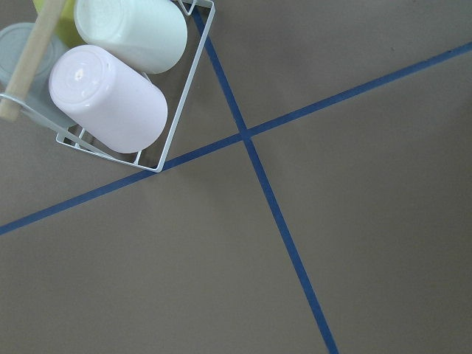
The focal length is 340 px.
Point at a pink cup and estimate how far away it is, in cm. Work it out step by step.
Pixel: (96, 88)
Edge pixels: (85, 129), (131, 68)
Size in the image = √((131 - 85)² + (129 - 68)²) = 76 px
True size ≈ 6.3 cm
Distance from the camera = focal length · true size / size in the image = 340 · 6.3 / 76 = 28.2 cm
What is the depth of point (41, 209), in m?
0.414
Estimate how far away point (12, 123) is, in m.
0.437
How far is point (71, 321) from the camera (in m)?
0.388
